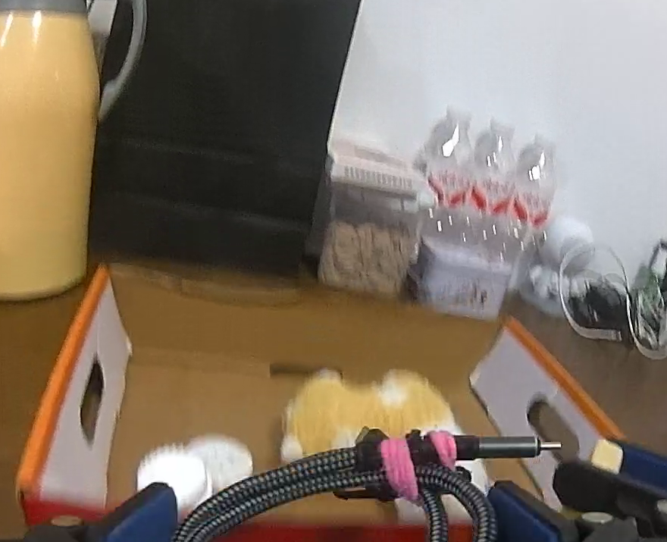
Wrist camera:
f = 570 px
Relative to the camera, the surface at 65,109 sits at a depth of 0.427 m.
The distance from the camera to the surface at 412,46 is 0.669 m.
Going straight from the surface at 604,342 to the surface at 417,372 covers 0.372 m.
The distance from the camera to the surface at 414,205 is 0.589 m.
